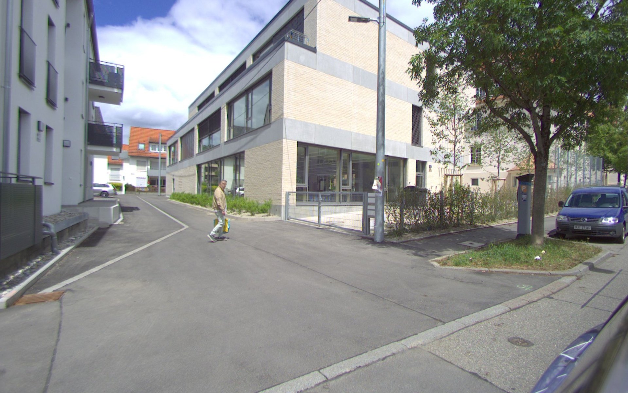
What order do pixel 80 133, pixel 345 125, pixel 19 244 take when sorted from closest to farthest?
pixel 19 244
pixel 80 133
pixel 345 125

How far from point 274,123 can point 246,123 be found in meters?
4.63

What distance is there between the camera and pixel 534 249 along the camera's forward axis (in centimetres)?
756

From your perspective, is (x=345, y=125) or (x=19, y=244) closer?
(x=19, y=244)

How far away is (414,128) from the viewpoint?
22.2m

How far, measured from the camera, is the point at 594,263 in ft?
21.7

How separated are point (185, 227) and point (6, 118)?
21.8ft

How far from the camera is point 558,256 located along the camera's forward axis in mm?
6822

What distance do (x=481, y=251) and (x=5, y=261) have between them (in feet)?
28.8

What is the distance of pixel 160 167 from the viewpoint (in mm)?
55471

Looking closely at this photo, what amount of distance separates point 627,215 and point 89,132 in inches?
861

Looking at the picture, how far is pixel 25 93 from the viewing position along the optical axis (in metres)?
7.40

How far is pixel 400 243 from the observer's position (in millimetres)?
8673

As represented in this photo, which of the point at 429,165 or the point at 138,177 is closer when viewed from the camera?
the point at 429,165

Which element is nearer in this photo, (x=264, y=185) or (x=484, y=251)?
(x=484, y=251)

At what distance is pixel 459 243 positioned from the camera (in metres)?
8.89

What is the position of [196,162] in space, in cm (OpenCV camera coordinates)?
(-1034, -260, 2952)

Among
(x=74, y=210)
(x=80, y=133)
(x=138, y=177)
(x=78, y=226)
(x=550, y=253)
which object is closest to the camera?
(x=550, y=253)

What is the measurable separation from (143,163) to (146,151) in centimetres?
189

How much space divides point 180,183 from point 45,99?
27901 millimetres

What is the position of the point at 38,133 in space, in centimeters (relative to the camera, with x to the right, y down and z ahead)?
(-694, -144, 830)

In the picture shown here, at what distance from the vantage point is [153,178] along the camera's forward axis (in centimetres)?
5497

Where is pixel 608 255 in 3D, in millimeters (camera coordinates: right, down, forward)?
(6845, 1377, 7446)
